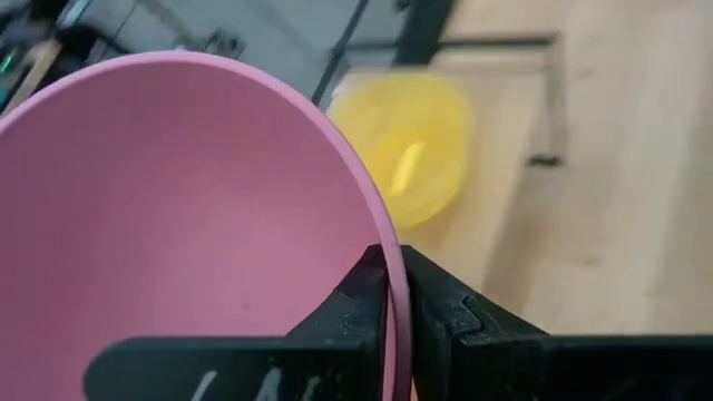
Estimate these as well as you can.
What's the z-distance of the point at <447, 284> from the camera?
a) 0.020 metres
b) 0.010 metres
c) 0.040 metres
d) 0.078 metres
d
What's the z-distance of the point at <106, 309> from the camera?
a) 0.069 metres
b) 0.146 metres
b
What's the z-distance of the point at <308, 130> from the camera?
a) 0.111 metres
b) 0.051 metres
a
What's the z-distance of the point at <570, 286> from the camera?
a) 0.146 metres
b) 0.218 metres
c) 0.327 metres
c
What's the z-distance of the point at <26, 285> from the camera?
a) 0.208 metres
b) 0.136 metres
b
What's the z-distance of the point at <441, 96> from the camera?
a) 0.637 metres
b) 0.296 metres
b
